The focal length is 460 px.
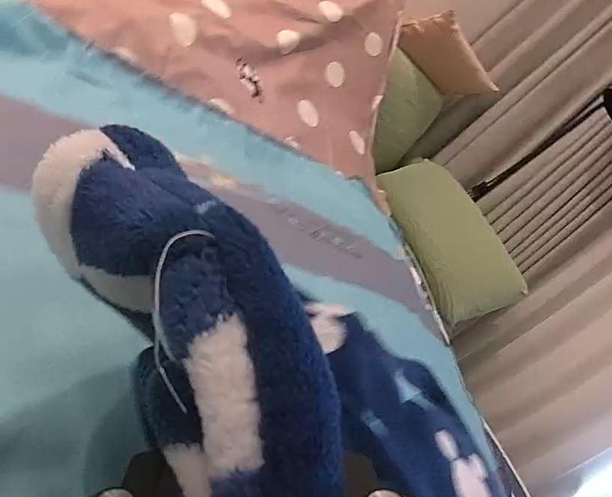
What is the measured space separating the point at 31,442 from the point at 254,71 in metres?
0.885

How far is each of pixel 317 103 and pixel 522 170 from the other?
2.610ft

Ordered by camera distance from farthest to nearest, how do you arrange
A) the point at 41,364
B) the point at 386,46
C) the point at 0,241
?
the point at 386,46 → the point at 0,241 → the point at 41,364

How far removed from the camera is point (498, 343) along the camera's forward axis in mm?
1365

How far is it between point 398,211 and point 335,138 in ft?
1.238

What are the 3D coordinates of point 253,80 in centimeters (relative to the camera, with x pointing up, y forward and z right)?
(34.9, 89.8, -9.9)

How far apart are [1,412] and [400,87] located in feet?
4.668

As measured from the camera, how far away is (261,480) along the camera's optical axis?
0.071m

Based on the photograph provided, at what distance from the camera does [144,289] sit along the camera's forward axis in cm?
8.6

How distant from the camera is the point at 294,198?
759mm

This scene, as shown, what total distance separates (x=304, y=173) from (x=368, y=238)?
0.597 ft

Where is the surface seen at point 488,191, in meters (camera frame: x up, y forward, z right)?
(0.208, 1.497, 0.635)

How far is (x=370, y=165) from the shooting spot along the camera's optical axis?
1.238 meters

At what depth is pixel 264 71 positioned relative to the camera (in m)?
0.940

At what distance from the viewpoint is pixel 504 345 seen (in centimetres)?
135.4

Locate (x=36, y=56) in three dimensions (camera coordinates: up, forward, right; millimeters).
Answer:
(252, 465, -323)

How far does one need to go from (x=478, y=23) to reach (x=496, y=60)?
6.36 inches

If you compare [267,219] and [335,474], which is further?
[267,219]

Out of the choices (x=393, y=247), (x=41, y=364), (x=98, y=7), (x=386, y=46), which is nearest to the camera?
(x=41, y=364)

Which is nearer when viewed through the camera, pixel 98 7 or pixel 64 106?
pixel 64 106

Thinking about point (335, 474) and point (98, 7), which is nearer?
point (335, 474)

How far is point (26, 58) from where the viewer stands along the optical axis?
44.8 cm

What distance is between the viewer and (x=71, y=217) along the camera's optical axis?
0.296 feet
